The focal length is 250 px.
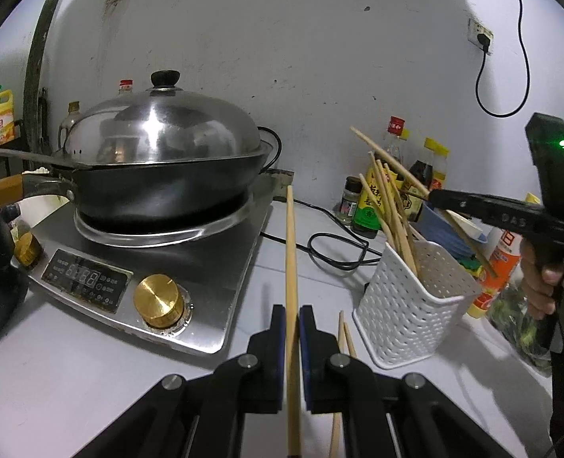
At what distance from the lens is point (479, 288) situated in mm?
198

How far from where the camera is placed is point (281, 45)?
440 mm

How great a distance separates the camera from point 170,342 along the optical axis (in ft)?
0.53

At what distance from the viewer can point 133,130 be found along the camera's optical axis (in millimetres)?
198

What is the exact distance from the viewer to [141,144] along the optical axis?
0.20m

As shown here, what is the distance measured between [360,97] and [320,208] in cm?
29.3

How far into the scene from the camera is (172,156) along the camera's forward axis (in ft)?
0.70

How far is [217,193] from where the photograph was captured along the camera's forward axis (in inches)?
10.11

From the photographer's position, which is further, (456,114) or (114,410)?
(456,114)

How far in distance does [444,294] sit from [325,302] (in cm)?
16.2

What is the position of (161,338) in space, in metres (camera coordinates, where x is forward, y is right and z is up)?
(0.162, -0.096, -0.084)

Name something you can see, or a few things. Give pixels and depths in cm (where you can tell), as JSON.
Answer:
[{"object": "lidded wok", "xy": [160, 164], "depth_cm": 18.3}, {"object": "induction cooker", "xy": [197, 264], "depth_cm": 22.4}, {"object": "counter", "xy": [73, 375]}, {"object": "white holder", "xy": [411, 316], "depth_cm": 19.4}]

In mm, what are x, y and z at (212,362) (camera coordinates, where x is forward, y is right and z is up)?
(214, -72, -133)

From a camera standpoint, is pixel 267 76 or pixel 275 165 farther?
pixel 275 165

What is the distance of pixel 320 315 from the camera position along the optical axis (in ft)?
0.97

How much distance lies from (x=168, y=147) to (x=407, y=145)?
537mm

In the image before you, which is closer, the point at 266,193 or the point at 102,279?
the point at 102,279

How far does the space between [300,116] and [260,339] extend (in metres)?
0.53
